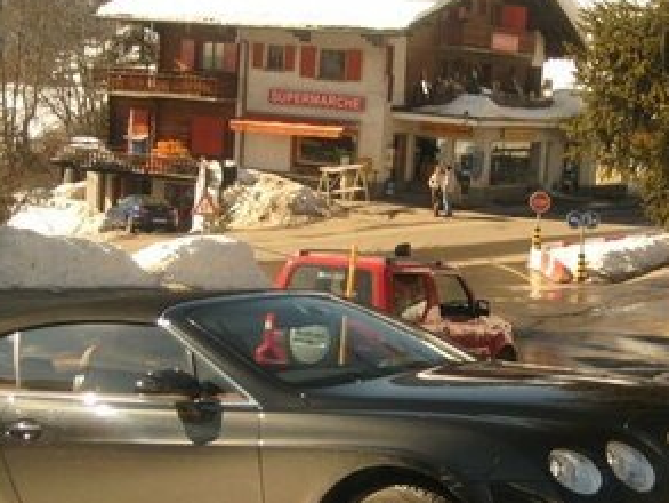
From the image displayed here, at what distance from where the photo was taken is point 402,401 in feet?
17.4

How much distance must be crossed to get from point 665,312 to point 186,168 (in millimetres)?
34118

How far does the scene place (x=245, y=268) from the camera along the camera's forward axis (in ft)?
95.1

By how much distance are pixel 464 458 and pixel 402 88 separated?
177 feet

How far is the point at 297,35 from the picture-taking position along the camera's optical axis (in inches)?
2342

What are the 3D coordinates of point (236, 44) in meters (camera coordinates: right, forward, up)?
(-4.12, 61.69, 8.71)

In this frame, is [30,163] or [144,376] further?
[30,163]

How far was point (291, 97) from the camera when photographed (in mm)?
59797

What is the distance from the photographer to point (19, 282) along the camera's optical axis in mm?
24873

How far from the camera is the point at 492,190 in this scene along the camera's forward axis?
188ft

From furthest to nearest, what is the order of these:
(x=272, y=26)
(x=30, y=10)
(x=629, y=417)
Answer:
(x=30, y=10)
(x=272, y=26)
(x=629, y=417)

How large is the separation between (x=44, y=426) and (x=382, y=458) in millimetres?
1616

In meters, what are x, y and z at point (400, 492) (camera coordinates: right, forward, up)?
(0.23, 5.02, -0.83)

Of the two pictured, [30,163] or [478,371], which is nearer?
[478,371]

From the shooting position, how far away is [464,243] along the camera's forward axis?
4175cm

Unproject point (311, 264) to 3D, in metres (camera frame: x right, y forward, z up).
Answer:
(-0.21, 13.85, -0.12)

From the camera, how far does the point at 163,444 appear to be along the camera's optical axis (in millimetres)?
5583

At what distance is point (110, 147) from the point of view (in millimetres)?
65491

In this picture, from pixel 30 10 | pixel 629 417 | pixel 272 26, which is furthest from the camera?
pixel 30 10

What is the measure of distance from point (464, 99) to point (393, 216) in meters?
9.71

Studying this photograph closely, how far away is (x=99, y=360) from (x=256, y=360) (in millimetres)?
724

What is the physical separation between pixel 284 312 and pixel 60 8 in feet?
240
